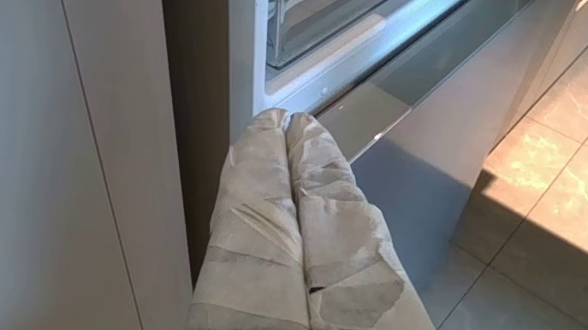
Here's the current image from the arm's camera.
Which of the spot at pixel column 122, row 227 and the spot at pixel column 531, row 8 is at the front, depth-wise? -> the spot at pixel column 122, row 227
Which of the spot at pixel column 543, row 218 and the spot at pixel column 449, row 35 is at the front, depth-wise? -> the spot at pixel column 449, row 35
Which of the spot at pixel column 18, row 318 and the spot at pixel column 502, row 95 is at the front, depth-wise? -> the spot at pixel column 18, row 318
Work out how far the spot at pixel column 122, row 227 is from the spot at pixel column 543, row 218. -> 135.4 cm
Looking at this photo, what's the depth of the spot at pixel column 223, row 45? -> 37.7 cm
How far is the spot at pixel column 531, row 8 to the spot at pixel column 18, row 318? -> 68.4 cm
